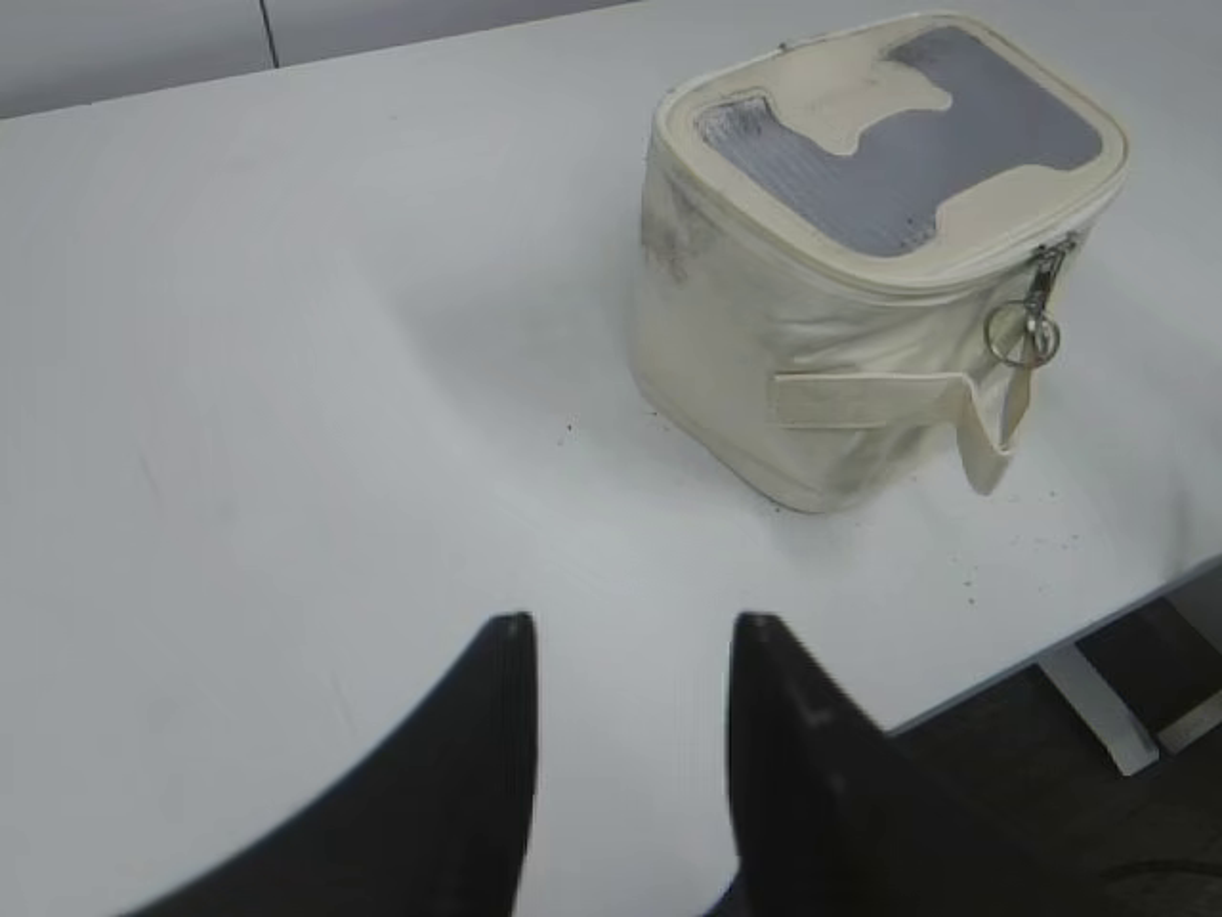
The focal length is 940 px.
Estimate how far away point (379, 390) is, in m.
0.462
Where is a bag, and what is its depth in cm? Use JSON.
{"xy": [871, 199], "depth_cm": 35.1}
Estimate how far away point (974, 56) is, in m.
0.411
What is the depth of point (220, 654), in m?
0.368
